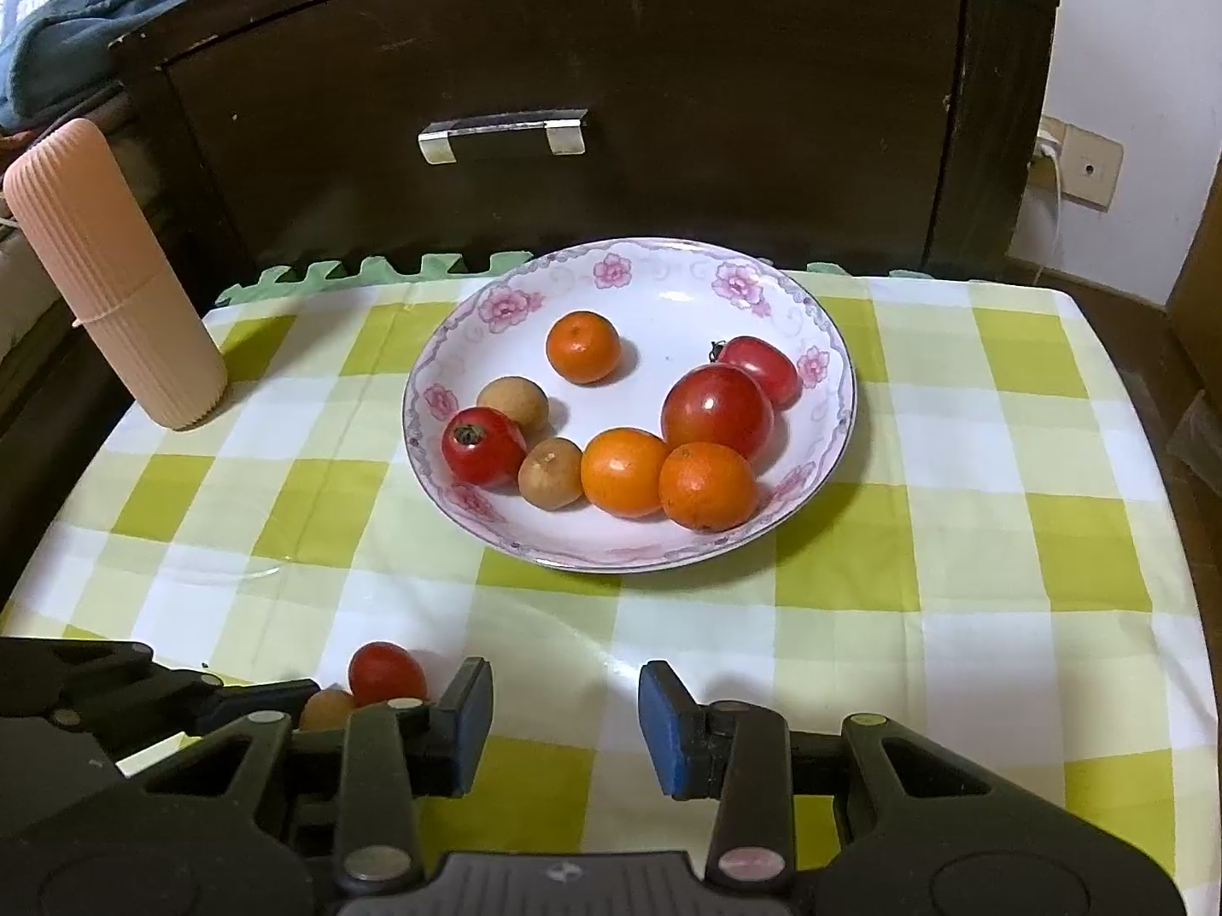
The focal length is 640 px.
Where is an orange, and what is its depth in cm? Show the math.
Location: (622, 463)
Edges: (615, 515), (628, 428)
Size in pixels = sqrt((628 - 615)^2 + (515 - 428)^2) = 88 px
True size: about 3.1 cm
Distance from the camera = focal length * true size / size in pixels = 640 * 3.1 / 88 = 22.5 cm
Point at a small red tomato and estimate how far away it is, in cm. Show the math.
Location: (483, 445)
Edges: (443, 433), (522, 460)
Size in pixels = sqrt((522 - 443)^2 + (460 - 433)^2) = 83 px
True size: about 3.1 cm
Distance from the camera = focal length * true size / size in pixels = 640 * 3.1 / 83 = 23.9 cm
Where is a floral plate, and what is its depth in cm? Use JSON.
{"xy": [669, 294], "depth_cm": 29.2}
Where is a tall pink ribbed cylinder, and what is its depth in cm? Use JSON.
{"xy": [71, 201], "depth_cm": 19.6}
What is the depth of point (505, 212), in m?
0.34
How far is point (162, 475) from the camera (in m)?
0.31
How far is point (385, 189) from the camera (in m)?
0.34
